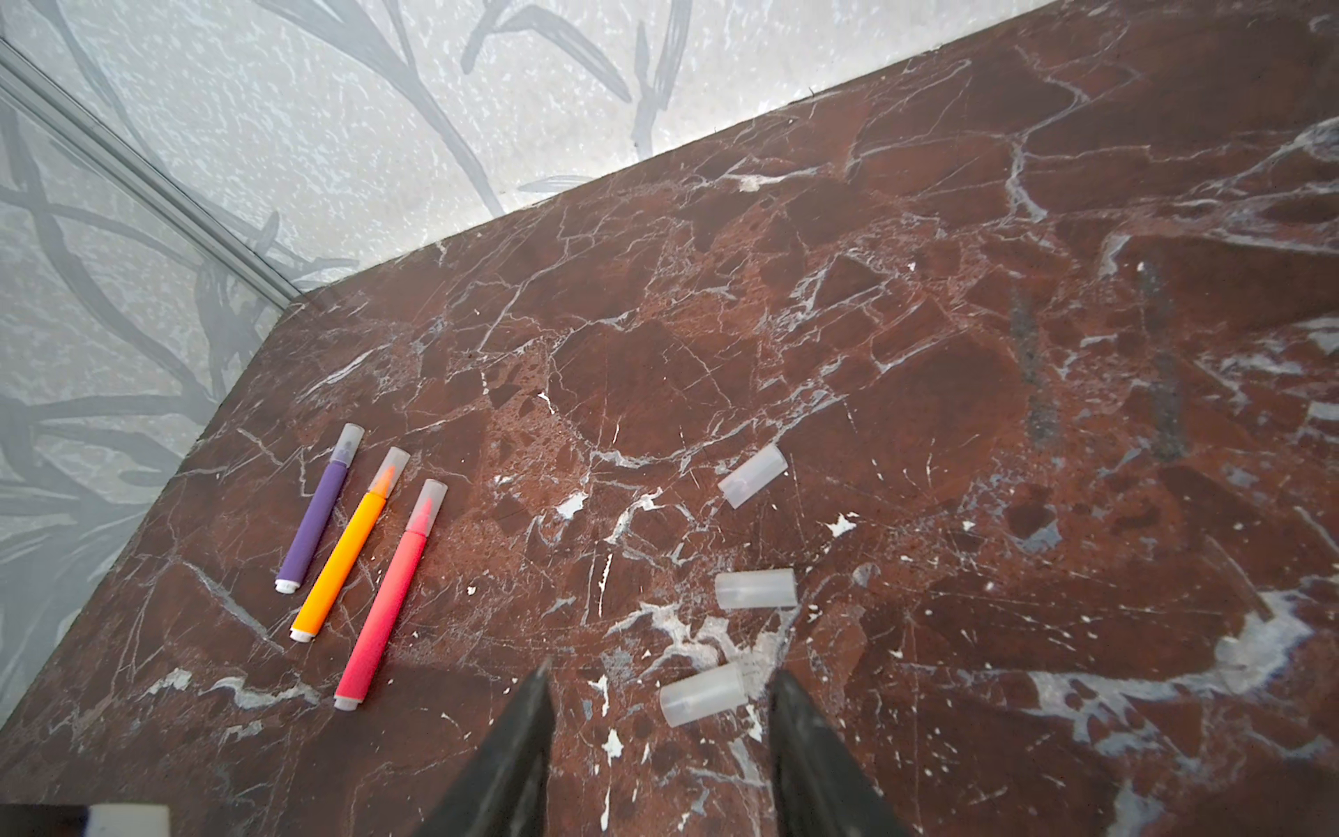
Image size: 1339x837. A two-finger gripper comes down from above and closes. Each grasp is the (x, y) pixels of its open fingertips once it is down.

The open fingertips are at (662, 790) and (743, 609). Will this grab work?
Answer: No

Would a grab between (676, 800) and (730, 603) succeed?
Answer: No

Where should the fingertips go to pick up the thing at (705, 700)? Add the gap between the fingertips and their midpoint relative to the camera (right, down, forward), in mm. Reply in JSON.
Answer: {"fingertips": [[625, 740], [787, 651]], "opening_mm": 82, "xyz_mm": [23, 113, 208]}

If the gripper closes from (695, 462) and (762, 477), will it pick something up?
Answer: No

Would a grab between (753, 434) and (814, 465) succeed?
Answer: No

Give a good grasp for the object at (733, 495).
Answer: [[736, 454], [777, 506]]

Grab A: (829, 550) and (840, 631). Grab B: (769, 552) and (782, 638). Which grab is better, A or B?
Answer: B

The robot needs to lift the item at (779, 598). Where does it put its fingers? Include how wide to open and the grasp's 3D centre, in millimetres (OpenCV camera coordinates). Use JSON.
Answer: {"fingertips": [[757, 553], [760, 637]], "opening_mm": 36, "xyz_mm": [50, 76, 222]}

